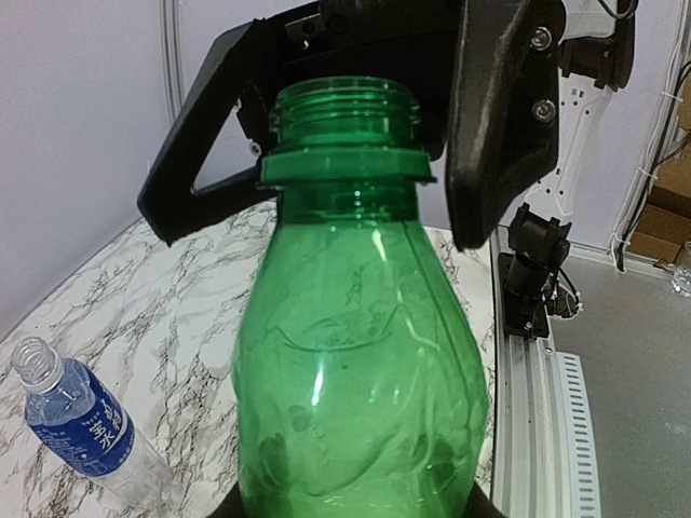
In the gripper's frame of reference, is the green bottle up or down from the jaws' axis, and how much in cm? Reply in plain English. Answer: Target offset 5.2 cm up.
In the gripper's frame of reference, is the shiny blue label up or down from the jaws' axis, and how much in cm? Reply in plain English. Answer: Target offset 9.4 cm down.
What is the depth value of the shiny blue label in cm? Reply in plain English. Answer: Maybe 18.0 cm.
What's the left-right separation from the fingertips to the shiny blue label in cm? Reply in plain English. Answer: 17.1 cm to the left, roughly.
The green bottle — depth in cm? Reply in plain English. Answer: The green bottle sits about 4.9 cm away.
